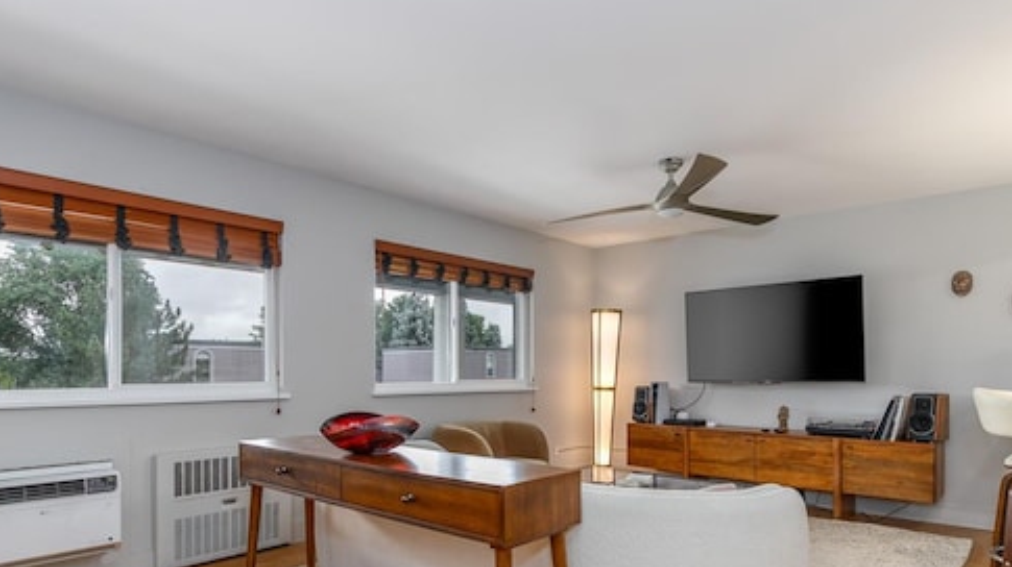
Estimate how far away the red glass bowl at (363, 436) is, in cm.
222.9
